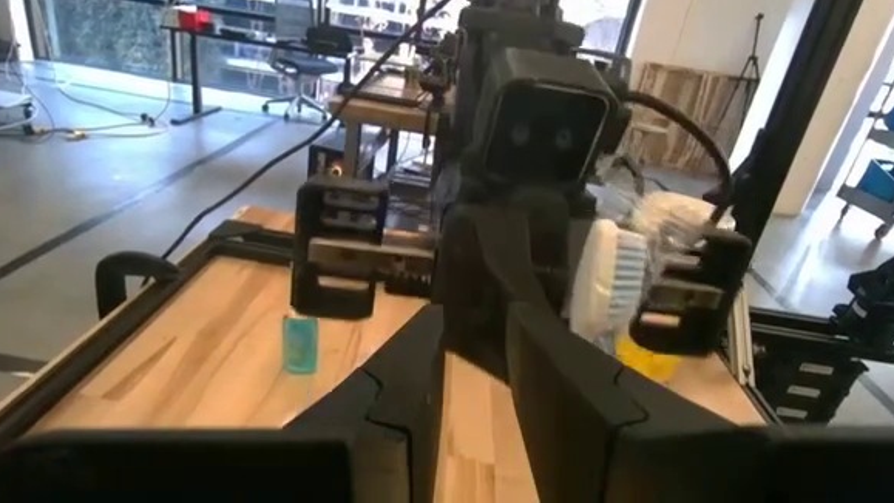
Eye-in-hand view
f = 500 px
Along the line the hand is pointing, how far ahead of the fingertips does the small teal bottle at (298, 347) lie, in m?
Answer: approx. 0.347 m
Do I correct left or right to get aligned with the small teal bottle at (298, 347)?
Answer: left
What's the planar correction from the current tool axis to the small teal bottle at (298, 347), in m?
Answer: left by 0.151 m, down by 0.236 m
